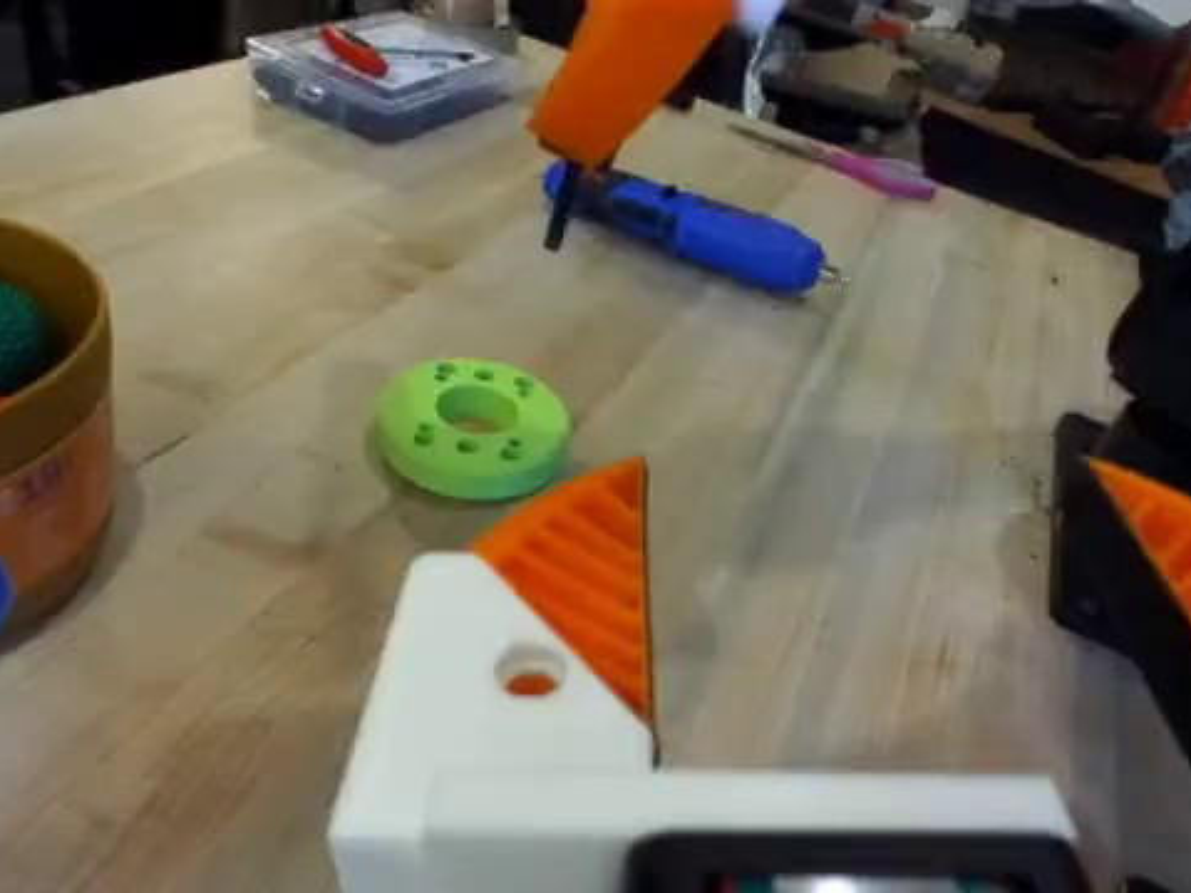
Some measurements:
Straight-line distance, the light green disc seen at column 472, row 422 to the screwdriver seen at column 748, row 246: 26cm.
The width across the light green disc works out to 9cm.
Between the screwdriver seen at column 748, row 246 and the light green disc, the one more in the foreground is the light green disc.
